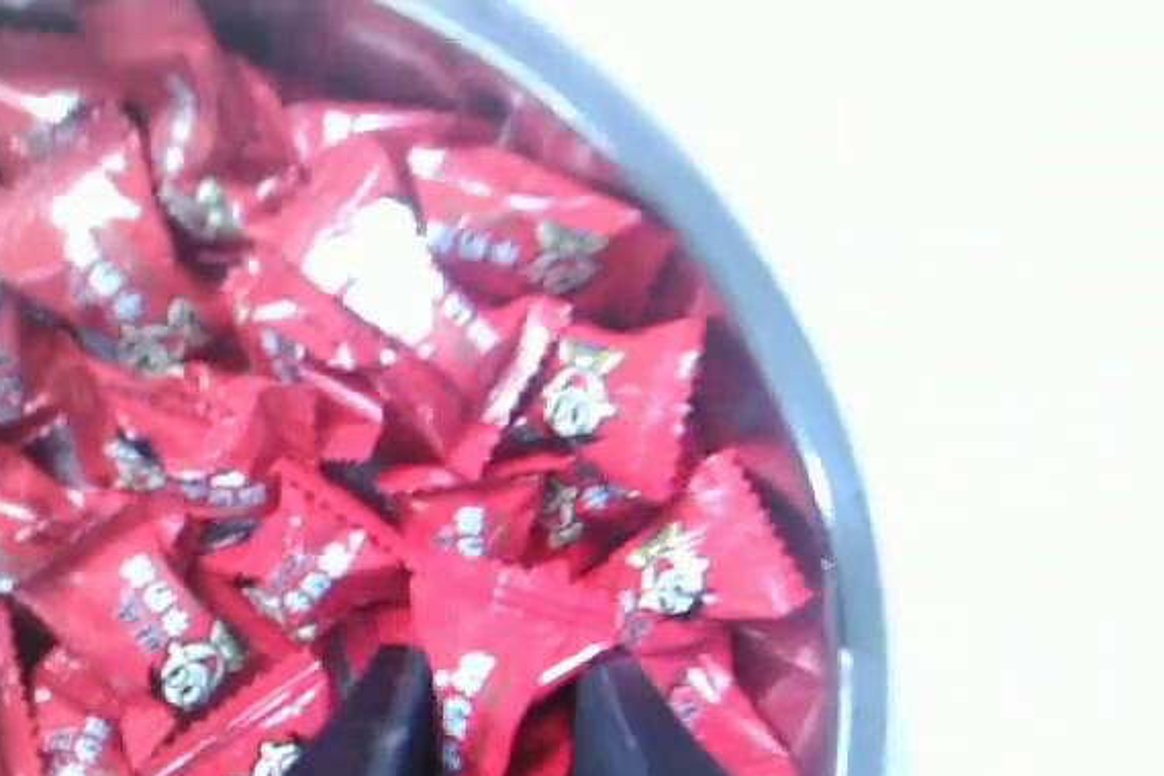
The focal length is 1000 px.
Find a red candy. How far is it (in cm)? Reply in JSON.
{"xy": [513, 225], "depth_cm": 14.5}
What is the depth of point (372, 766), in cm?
8.5
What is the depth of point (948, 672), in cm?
19.8
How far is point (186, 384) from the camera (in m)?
0.16
